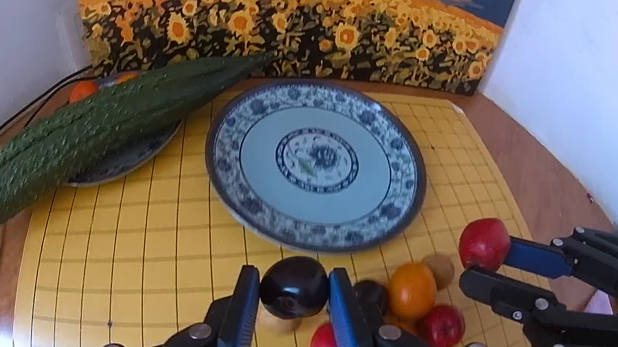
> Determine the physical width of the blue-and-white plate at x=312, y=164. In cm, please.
about 17.1 centimeters
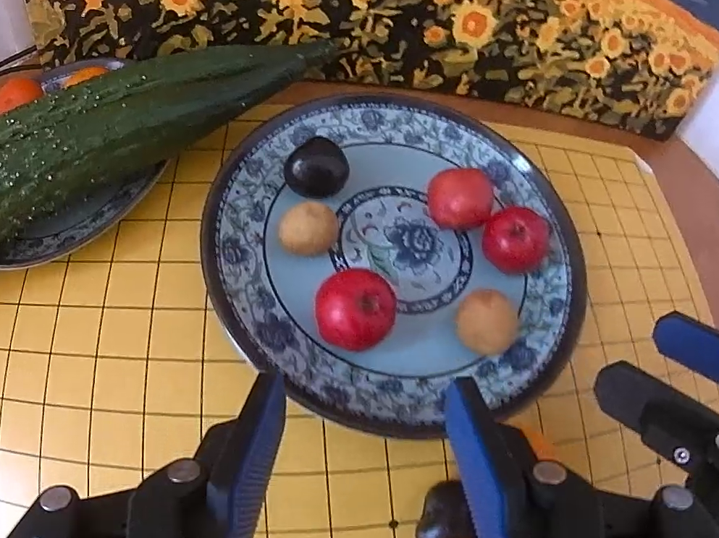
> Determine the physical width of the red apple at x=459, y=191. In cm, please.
about 2.9 centimeters
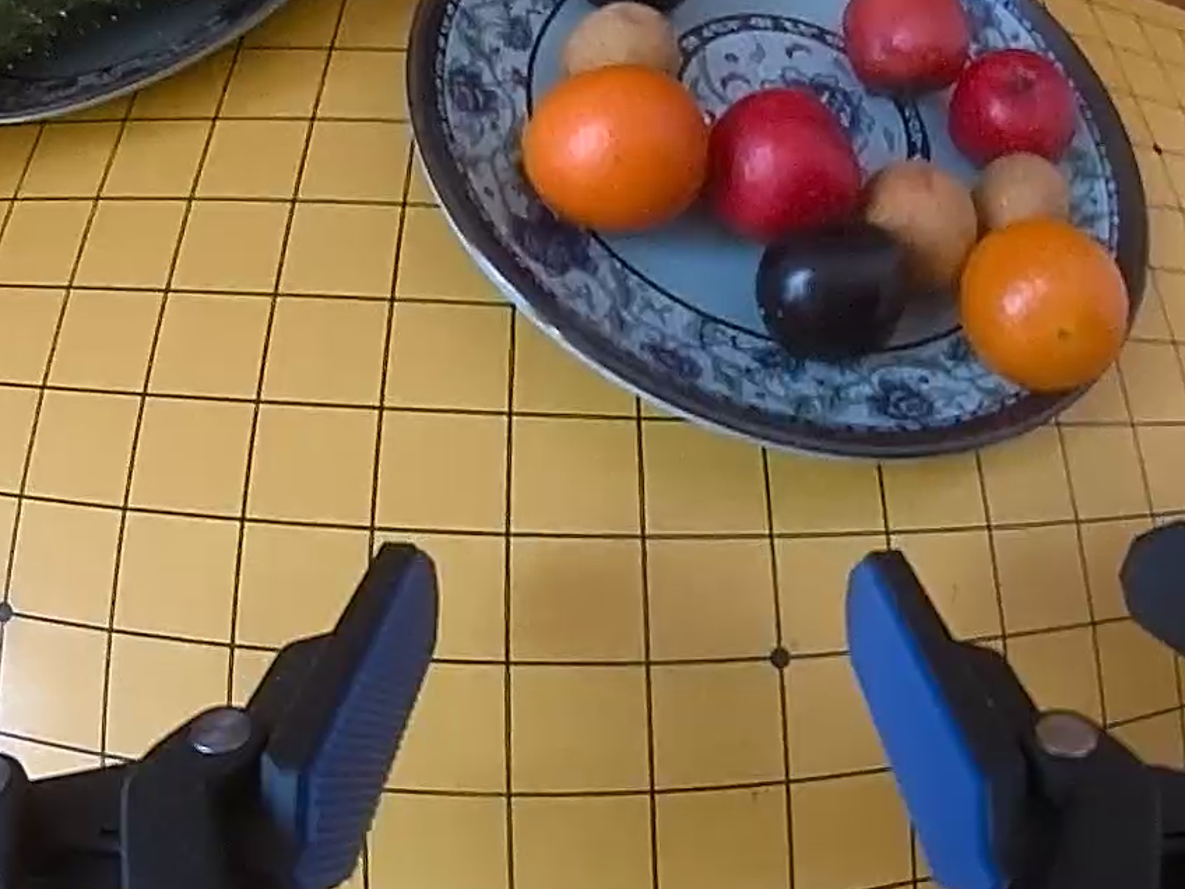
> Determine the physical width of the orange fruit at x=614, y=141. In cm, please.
about 3.2 centimeters
